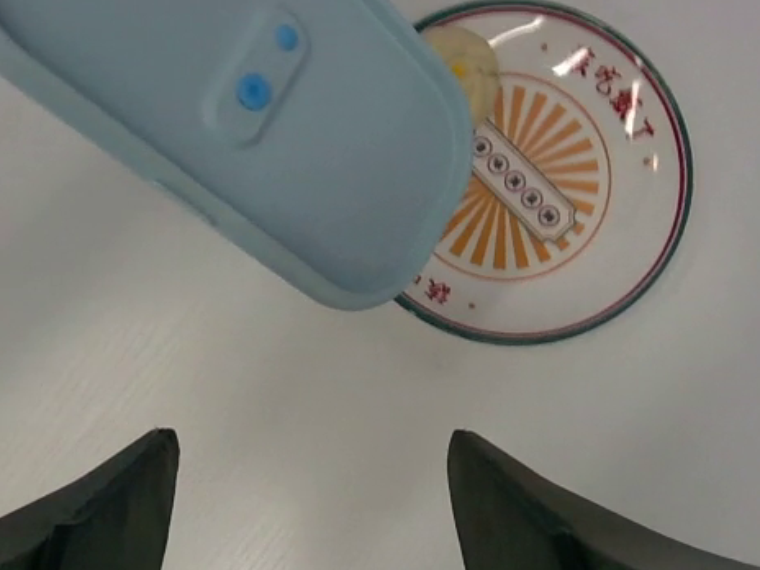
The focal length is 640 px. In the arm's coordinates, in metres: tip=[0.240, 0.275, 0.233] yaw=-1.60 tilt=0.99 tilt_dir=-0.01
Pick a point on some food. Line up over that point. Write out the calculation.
Food: pixel (469, 54)
Where the gripper would land: (328, 441)
Offset right in the image ≈ 0.078 m
Offset up in the image ≈ 0.203 m
Image right, in the arm's axes = (cos(yaw), sin(yaw)) = (cos(-1.60), sin(-1.60)) = (-0.029, -1.000)
Image up, in the arm's axes = (-sin(yaw), cos(yaw)) = (1.000, -0.029)
Move = offset right × image right + offset up × image up = 0.078 × (-0.029, -1.000) + 0.203 × (1.000, -0.029) = (0.201, -0.084) m
Target = tip + move = (0.240, 0.275) + (0.201, -0.084) = (0.441, 0.191) m
Distance to move = √(0.201² + (-0.084)²) = 0.218 m
Lined up already (within 0.02 m)? 0.218 ≥ 0.02, so no
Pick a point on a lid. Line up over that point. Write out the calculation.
Lid: pixel (266, 90)
Where the gripper would land: (328, 441)
Offset right in the image ≈ -0.015 m
Offset up in the image ≈ 0.112 m
Image right, in the arm's axes = (cos(yaw), sin(yaw)) = (cos(-1.60), sin(-1.60)) = (-0.029, -1.000)
Image up, in the arm's axes = (-sin(yaw), cos(yaw)) = (1.000, -0.029)
Move = offset right × image right + offset up × image up = -0.015 × (-0.029, -1.000) + 0.112 × (1.000, -0.029) = (0.112, 0.012) m
Target = tip + move = (0.240, 0.275) + (0.112, 0.012) = (0.352, 0.287) m
Distance to move = √(0.112² + 0.012²) = 0.113 m
Lined up already (within 0.02 m)? 0.113 ≥ 0.02, so no
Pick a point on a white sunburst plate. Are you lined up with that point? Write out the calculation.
White sunburst plate: pixel (567, 223)
Where the gripper would land: (328, 441)
Offset right in the image ≈ 0.140 m
Offset up in the image ≈ 0.124 m
Image right, in the arm's axes = (cos(yaw), sin(yaw)) = (cos(-1.60), sin(-1.60)) = (-0.029, -1.000)
Image up, in the arm's axes = (-sin(yaw), cos(yaw)) = (1.000, -0.029)
Move = offset right × image right + offset up × image up = 0.140 × (-0.029, -1.000) + 0.124 × (1.000, -0.029) = (0.120, -0.144) m
Target = tip + move = (0.240, 0.275) + (0.120, -0.144) = (0.360, 0.131) m
Distance to move = √(0.120² + (-0.144)²) = 0.187 m
Lined up (within 0.02 m)? 0.187 ≥ 0.02, so no
